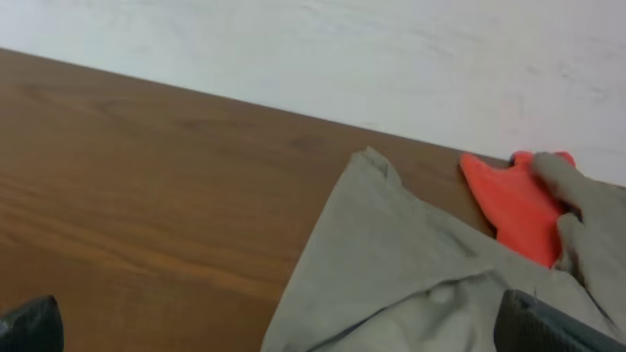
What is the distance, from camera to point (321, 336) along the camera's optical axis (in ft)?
0.956

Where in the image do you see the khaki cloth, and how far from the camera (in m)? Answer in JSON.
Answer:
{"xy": [613, 227], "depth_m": 0.452}

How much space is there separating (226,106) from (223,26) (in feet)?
0.332

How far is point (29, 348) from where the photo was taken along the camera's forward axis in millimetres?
80

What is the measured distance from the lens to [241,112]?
0.571 m

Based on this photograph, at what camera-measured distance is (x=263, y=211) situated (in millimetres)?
403

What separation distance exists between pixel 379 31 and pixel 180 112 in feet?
0.858

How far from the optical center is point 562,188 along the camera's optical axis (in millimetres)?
478

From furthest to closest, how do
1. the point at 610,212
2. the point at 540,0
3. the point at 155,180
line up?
the point at 540,0, the point at 610,212, the point at 155,180

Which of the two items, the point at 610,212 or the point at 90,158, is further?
the point at 610,212

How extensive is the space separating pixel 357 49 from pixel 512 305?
1.621 ft

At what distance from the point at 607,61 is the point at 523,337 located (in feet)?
1.894

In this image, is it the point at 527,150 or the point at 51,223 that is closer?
the point at 51,223

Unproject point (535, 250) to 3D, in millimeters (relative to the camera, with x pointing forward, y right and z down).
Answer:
(421, 201, 68)

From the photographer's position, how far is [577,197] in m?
0.461

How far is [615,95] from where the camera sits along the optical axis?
0.569 meters

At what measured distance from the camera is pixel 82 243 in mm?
315

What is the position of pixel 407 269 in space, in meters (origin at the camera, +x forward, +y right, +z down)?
(0.361, 0.074, 0.075)
